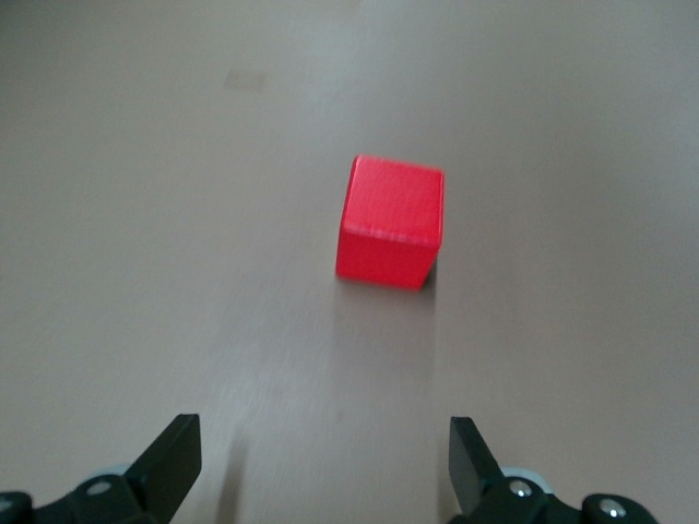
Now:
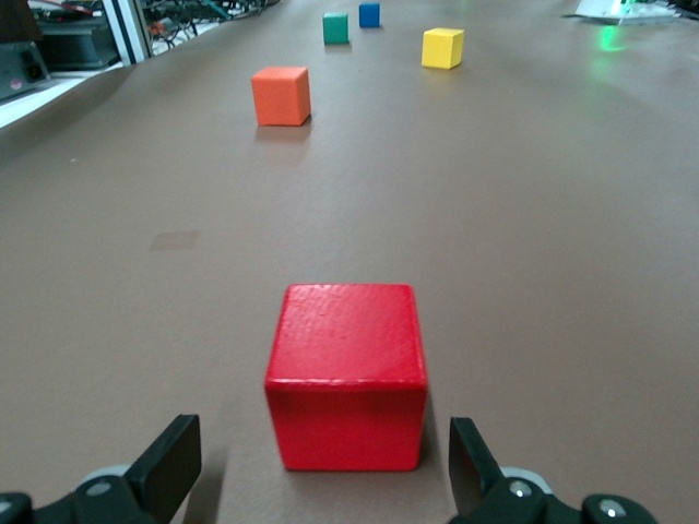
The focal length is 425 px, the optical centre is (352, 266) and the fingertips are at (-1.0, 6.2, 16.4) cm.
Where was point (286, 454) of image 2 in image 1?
[340, 267]
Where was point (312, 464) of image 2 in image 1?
[355, 275]
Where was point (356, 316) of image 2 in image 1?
[402, 188]
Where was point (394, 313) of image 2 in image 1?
[427, 191]
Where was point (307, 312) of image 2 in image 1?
[368, 180]
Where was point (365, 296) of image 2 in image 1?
[409, 174]
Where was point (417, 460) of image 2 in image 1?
[422, 284]
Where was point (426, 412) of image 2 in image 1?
[434, 259]
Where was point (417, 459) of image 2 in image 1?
[422, 283]
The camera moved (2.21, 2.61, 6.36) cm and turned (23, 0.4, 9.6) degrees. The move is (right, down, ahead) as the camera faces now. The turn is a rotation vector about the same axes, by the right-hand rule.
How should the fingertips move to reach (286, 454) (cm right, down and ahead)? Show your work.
Same point in image 1: (340, 267)
Lens distortion: small
Corrected for the turn = (340, 267) rotated by (-23, -0.4, -9.6) degrees = (351, 449)
Shift in x = 351 - 286 = 65 px
Pixels from centre = 351 - 352 = -1 px
Depth = (focal length · move right - pixels from centre · move ahead) / shift = (425 · 2.21 - (-1) · 6.36) / 65 = (939.25 - (-6.36)) / 65 = 945.61 / 65 = 14.5 cm
Right of the camera = (x - centre x) · depth / focal length = (286 - 352) · 14.5 / 425 = -2.3 cm
Down from the camera = (y - centre y) · depth / focal length = (454 - 266) · 14.5 / 425 = 6.4 cm
Offset = (right, down, depth) - fingertips = (-2.3, 6.4, 14.5) - (-1.0, 6.2, 16.4) = (-1.3, 0.2, -1.9) cm
Between the fingers? yes
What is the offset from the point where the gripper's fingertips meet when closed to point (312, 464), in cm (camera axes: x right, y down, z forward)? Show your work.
Same point in image 1: (355, 275)
Lens distortion: small
Corrected for the turn = (355, 275) rotated by (-23, -0.4, -9.6) degrees = (369, 456)
Shift in x = 369 - 312 = 57 px
Pixels from centre = 369 - 352 = 17 px
Depth = (focal length · move right - pixels from centre · move ahead) / shift = (425 · 2.21 - 17 · 6.36) / 57 = (939.25 - 108.12) / 57 = 831.13 / 57 = 14.6 cm
Right of the camera = (x - centre x) · depth / focal length = (312 - 352) · 14.6 / 425 = -1.4 cm
Down from the camera = (y - centre y) · depth / focal length = (464 - 266) · 14.6 / 425 = 6.8 cm
Offset = (right, down, depth) - fingertips = (-1.4, 6.8, 14.6) - (-1.0, 6.2, 16.4) = (-0.4, 0.6, -1.8) cm
Between the fingers? yes
